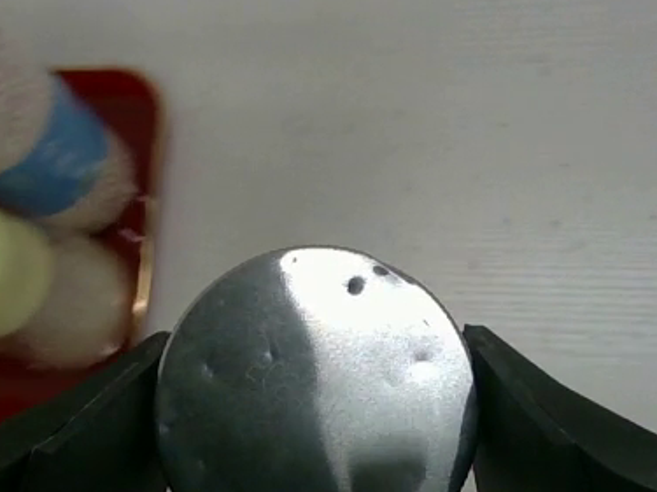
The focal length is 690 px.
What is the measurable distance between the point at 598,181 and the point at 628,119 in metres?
0.04

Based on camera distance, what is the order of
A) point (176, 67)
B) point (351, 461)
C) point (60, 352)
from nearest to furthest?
1. point (351, 461)
2. point (60, 352)
3. point (176, 67)

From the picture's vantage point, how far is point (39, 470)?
81 mm

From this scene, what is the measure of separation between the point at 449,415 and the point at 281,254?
0.126 feet

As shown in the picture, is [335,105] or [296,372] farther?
[335,105]

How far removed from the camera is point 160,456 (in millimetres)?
109

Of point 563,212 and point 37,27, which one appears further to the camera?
point 37,27

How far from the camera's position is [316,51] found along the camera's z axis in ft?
1.18

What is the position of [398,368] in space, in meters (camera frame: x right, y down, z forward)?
(0.011, 0.020, 0.110)

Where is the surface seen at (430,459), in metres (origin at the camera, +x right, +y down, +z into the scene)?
(0.016, 0.033, 0.106)

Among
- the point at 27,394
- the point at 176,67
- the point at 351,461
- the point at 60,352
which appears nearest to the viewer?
the point at 351,461

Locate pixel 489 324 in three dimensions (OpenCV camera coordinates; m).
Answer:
(0.074, 0.036, 0.314)

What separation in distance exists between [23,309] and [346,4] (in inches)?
8.63

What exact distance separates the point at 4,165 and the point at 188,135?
105 mm

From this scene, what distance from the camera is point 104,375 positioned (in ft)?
0.39

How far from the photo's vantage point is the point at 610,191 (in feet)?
1.06

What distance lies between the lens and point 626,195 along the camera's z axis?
1.054 feet

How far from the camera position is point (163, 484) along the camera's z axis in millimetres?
131

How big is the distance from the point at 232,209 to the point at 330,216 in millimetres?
49

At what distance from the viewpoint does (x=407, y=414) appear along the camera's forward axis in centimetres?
10.8

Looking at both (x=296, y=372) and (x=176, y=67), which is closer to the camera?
(x=296, y=372)

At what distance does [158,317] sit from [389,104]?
0.508 ft

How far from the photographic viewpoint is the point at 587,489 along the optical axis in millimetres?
72
